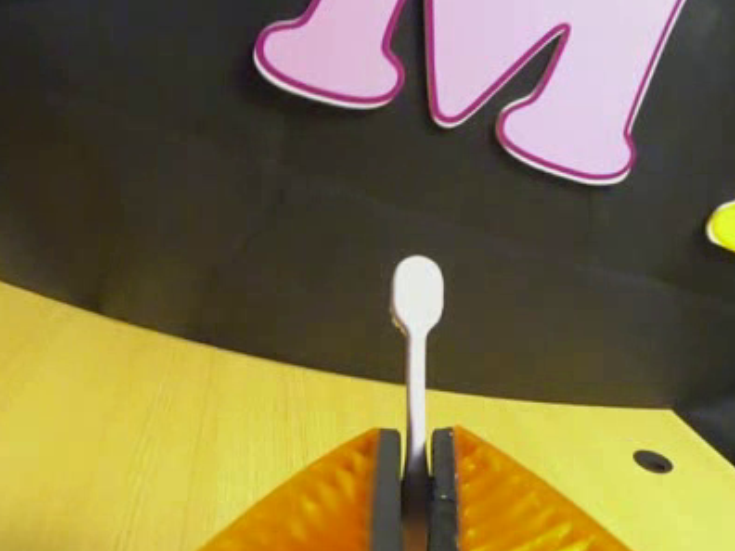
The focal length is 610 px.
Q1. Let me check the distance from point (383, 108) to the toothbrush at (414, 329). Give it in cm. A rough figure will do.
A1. ~34 centimetres.

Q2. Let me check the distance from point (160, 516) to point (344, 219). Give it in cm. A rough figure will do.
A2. ~31 centimetres.

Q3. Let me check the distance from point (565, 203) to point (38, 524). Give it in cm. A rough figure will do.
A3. ~52 centimetres.

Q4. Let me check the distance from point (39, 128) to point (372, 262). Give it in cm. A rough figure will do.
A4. ~32 centimetres.

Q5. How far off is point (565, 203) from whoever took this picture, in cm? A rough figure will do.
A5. ~52 centimetres.

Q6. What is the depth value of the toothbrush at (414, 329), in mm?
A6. ~162 millimetres.

